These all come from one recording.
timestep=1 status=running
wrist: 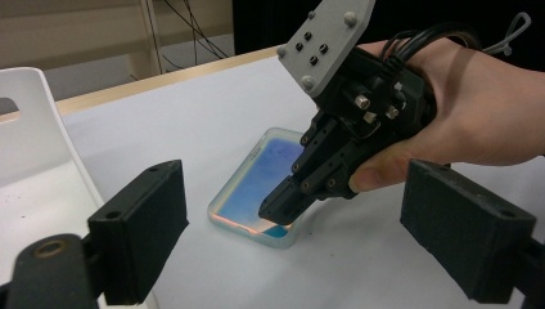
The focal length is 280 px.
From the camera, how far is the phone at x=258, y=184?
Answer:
Close to 27.7 cm.
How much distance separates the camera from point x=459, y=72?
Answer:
Around 15.2 cm.
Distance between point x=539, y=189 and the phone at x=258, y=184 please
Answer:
~29.6 cm
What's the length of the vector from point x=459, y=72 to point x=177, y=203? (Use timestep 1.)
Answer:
It comes to 15.9 cm.
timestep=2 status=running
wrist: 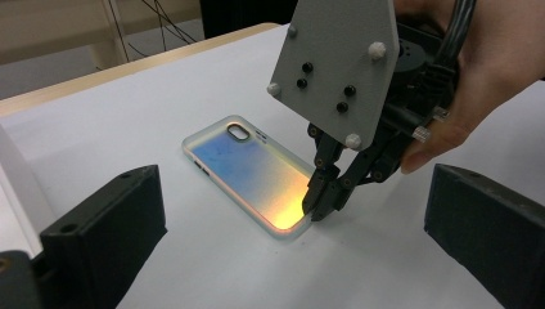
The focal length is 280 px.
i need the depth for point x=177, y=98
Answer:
Depth: 36.9 cm.
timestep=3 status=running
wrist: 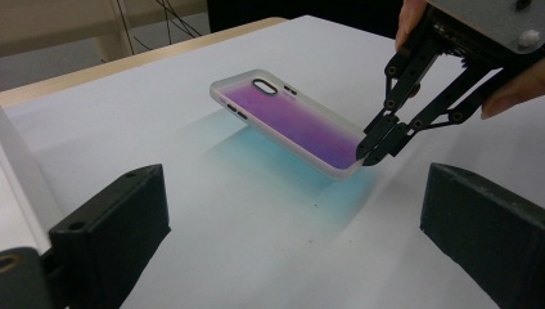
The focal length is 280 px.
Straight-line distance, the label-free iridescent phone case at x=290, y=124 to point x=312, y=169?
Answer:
~5.0 cm
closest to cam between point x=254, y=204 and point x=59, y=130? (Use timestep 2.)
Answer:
Looks like point x=254, y=204.
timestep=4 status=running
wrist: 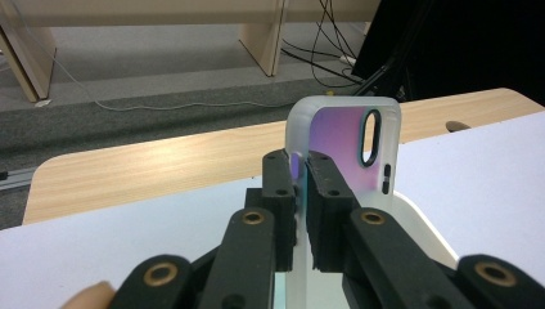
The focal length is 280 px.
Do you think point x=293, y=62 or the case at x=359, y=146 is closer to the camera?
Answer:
The case at x=359, y=146, by the look of it.
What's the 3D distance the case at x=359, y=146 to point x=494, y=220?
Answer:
I get 24.3 cm.
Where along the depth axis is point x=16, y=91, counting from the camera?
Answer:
I'd estimate 132.5 cm.
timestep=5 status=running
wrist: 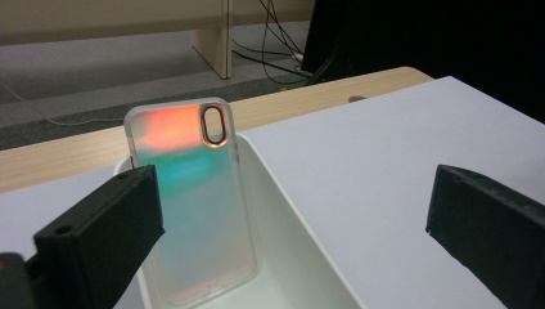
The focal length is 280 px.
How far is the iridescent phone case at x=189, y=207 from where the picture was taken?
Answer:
It's about 21.6 cm away.
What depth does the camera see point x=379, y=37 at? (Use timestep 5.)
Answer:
The depth is 131.5 cm.
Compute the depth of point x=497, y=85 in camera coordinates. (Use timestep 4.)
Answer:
Roughly 105.0 cm from the viewpoint.
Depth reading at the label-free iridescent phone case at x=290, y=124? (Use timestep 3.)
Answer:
It's about 24.9 cm away.
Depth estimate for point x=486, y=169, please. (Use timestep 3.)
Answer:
It's roughly 28.0 cm from the lens.
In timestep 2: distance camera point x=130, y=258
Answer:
Roughly 7.7 cm.
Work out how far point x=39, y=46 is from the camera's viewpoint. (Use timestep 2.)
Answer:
Depth: 126.2 cm.
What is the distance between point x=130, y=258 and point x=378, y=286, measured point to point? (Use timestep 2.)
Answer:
Somewhere around 16.9 cm.
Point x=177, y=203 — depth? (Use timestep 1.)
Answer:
9.2 cm or so.
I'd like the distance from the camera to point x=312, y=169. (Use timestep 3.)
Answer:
About 26.7 cm.
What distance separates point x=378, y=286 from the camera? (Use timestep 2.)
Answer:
That's 18.9 cm.
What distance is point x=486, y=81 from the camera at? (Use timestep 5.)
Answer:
Around 98.4 cm.
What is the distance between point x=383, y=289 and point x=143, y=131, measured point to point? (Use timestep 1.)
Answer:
Approximately 30.2 cm.
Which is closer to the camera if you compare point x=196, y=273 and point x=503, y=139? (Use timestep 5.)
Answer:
Point x=196, y=273 is in front.
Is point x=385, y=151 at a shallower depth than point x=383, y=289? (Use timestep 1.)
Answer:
yes
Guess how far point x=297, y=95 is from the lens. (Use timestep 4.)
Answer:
About 162.9 cm.
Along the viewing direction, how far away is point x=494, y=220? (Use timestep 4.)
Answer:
Roughly 28.7 cm.
